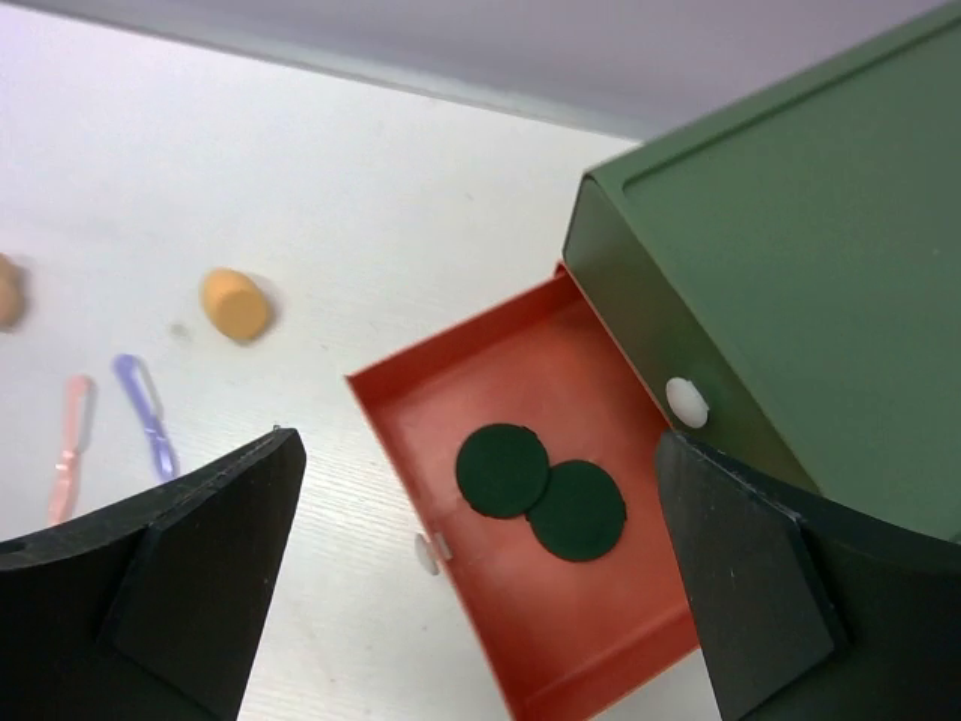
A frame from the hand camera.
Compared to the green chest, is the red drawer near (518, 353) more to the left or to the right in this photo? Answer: left
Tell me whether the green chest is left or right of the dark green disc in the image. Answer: right
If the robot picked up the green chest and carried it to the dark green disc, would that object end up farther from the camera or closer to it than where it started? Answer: farther
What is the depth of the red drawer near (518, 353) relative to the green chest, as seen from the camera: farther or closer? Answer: farther
